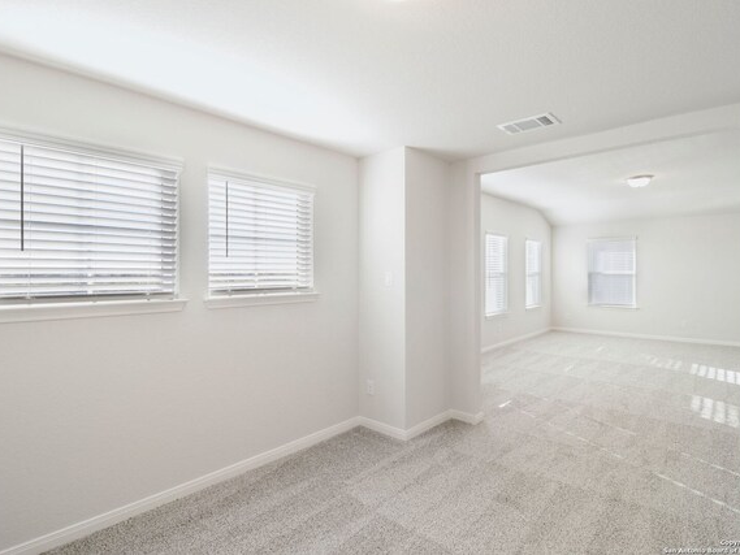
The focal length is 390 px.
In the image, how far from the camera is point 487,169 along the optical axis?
12.0 feet

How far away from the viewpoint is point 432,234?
3.68 metres

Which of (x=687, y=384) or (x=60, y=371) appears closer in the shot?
(x=60, y=371)

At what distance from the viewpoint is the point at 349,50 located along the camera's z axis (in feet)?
6.24

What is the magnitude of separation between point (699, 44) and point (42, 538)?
13.2ft

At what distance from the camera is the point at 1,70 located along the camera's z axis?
189 cm

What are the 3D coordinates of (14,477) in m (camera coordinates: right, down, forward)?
(-1.76, 0.99, 1.90)

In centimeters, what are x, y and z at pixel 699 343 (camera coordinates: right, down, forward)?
(608, 123, 746)

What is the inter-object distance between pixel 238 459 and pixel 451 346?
2.14 m

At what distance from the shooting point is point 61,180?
206 centimetres

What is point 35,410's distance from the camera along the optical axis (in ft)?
6.45

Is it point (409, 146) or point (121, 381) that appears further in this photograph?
point (409, 146)

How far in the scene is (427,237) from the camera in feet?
11.9

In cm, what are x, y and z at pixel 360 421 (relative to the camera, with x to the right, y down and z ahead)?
(-9, 134, 365)

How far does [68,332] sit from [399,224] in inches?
94.6

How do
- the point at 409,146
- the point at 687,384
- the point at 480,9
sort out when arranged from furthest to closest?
the point at 687,384 > the point at 409,146 > the point at 480,9

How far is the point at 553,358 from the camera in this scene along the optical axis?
6.31m

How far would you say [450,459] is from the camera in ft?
9.83

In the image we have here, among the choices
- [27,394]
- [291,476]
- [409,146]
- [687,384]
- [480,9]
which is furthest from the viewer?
[687,384]

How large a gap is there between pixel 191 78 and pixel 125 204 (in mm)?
821

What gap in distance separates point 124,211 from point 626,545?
3.29 metres

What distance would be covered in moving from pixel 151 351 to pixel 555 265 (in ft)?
28.8

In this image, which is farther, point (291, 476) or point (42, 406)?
point (291, 476)
